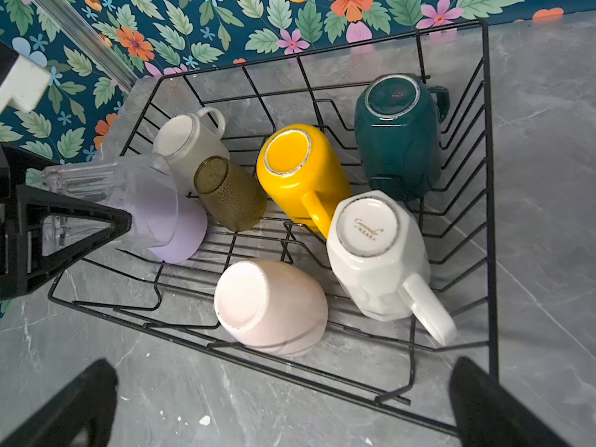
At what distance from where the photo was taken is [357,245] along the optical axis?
250 millimetres

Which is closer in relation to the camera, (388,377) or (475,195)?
(388,377)

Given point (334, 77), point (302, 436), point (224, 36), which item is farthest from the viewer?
point (224, 36)

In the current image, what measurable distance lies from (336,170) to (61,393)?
29.0 centimetres

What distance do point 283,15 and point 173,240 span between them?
38.1 cm

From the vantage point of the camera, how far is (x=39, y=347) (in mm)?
524

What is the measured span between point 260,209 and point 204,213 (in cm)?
10.1

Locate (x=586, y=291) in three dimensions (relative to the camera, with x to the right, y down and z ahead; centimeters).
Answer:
(24.2, 5.1, 31.2)

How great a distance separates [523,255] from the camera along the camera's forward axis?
1.107 feet

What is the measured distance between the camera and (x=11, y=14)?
22.47 inches

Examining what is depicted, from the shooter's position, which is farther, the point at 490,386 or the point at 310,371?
the point at 310,371

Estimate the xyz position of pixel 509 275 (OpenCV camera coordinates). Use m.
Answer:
(0.195, 0.042, 0.336)

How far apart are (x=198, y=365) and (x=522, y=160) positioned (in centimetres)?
42.3

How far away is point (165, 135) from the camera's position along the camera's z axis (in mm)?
447

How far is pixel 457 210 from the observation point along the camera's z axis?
37.3 centimetres

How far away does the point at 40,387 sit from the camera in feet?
1.609

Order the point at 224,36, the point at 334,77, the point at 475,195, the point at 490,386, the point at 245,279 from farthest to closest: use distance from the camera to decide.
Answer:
the point at 224,36
the point at 334,77
the point at 475,195
the point at 245,279
the point at 490,386

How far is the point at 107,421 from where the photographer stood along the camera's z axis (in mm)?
100

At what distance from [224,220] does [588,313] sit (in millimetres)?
354

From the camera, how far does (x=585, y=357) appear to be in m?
0.297

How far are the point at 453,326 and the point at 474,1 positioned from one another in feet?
1.316

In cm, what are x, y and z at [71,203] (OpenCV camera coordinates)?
(-16.3, -1.4, 22.8)

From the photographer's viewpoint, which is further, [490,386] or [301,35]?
[301,35]
